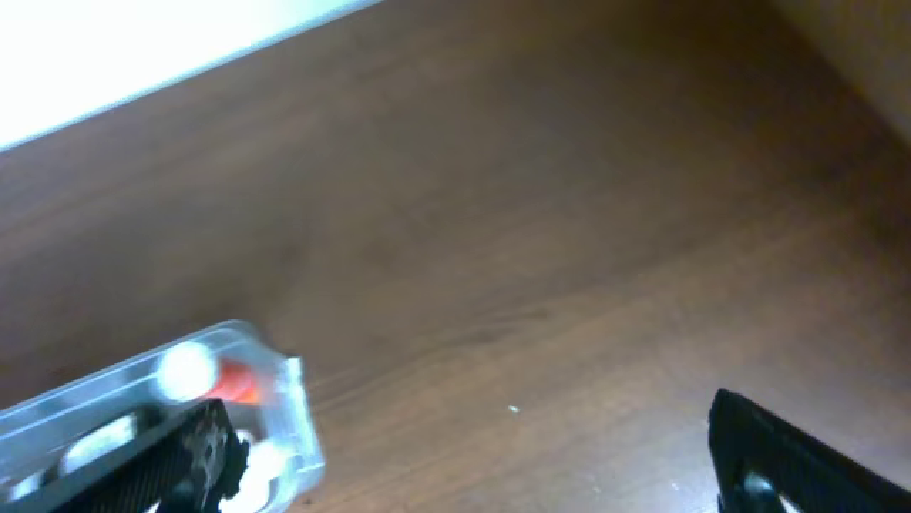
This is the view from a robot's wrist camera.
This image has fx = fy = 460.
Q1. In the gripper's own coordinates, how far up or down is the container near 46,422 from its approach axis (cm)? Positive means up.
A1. -19.3

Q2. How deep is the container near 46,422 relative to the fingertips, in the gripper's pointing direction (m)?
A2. 0.193

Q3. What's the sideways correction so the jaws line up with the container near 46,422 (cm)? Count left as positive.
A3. +31.4

